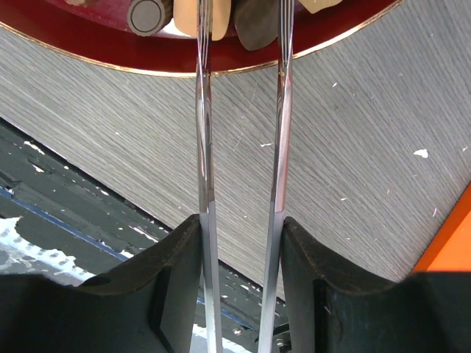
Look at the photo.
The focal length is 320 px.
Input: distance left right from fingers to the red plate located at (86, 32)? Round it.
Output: left 8 centimetres
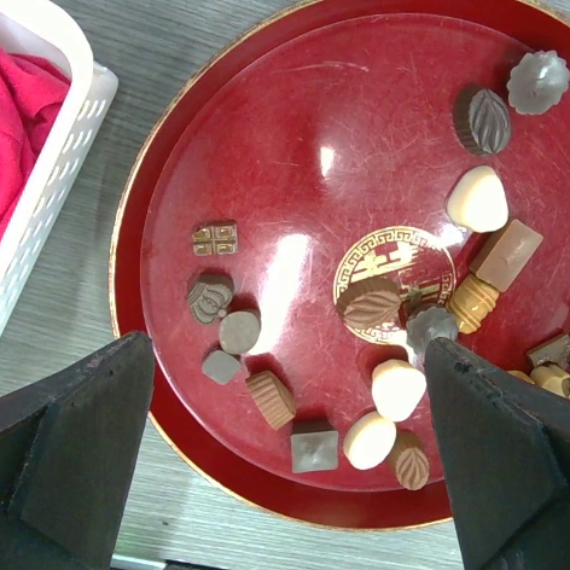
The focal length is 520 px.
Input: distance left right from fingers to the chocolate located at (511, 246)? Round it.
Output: right 12 centimetres
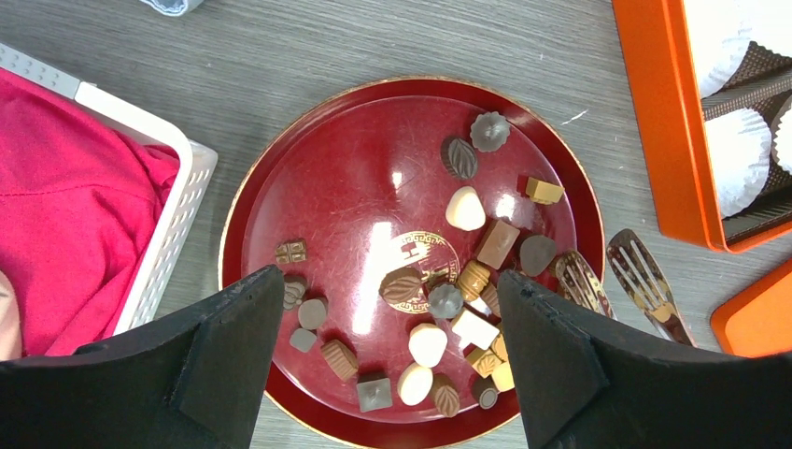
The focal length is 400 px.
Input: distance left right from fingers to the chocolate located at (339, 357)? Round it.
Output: left 4 centimetres
